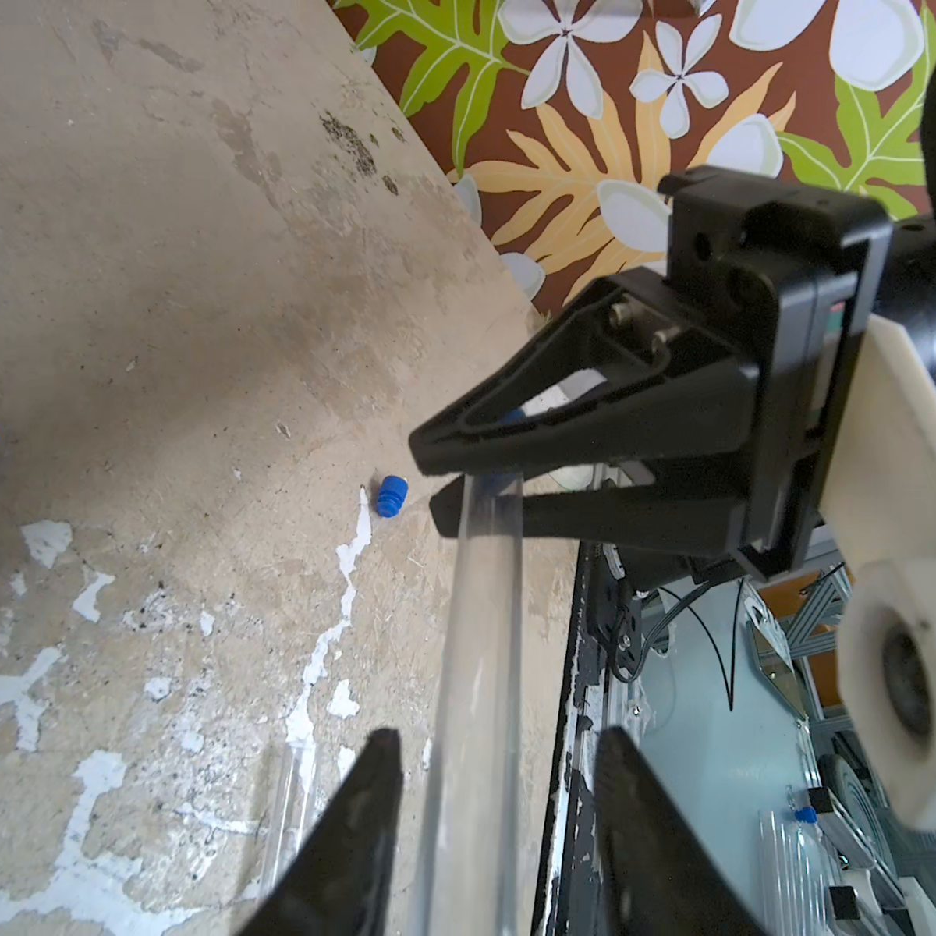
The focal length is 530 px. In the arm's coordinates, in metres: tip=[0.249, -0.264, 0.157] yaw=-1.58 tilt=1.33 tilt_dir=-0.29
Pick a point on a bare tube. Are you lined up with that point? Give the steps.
Bare tube: pixel (469, 830)
Where the gripper would land if lowered vertically: (500, 759)
Offset right in the picture ≈ -0.007 m
Offset up in the picture ≈ -0.011 m
Picture right, in the arm's axes = (cos(yaw), sin(yaw)) = (cos(-1.58), sin(-1.58)) = (-0.009, -1.000)
Picture up, in the arm's axes = (-sin(yaw), cos(yaw)) = (1.000, -0.009)
Move = offset right × picture right + offset up × picture up = -0.007 × (-0.009, -1.000) + (-0.011) × (1.000, -0.009) = (-0.011, 0.007) m
Goal = tip + move = (0.249, -0.264) + (-0.011, 0.007) = (0.238, -0.257) m
Distance to move = √((-0.011)² + 0.007²) = 0.013 m
Lined up (within 0.02 m)? 0.013 < 0.02, so yes
